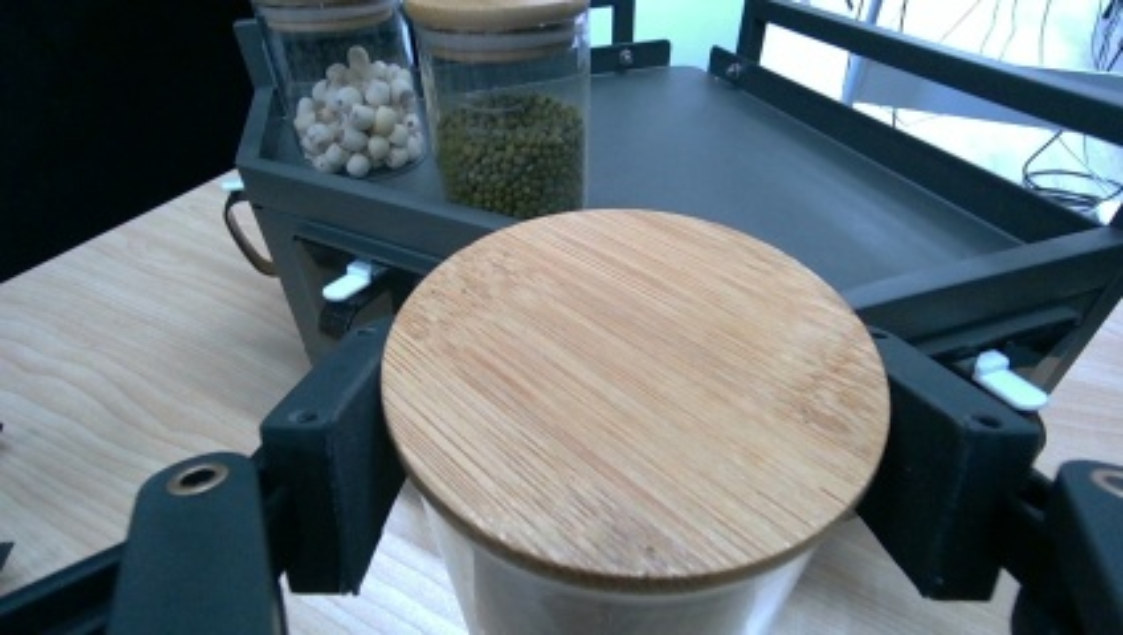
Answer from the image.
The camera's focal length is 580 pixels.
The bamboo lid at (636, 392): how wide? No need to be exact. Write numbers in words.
fifty-three millimetres
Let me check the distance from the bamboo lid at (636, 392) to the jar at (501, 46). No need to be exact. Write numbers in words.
one hundred sixty-three millimetres
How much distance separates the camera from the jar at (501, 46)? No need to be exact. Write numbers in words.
one hundred eighty-nine millimetres
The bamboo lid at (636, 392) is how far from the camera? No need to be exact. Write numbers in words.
sixty-one millimetres
